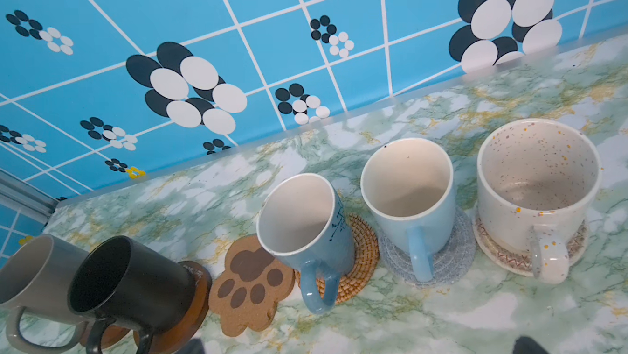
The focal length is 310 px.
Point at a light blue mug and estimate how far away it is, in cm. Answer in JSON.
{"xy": [300, 221], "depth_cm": 34.3}
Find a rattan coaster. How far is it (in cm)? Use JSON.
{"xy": [359, 275], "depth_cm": 35.3}
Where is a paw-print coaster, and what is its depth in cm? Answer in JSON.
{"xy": [256, 281], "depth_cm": 39.0}
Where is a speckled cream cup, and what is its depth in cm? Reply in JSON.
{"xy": [539, 168], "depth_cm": 31.5}
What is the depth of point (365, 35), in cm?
46.3
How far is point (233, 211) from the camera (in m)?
0.480
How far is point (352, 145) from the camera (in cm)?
47.4
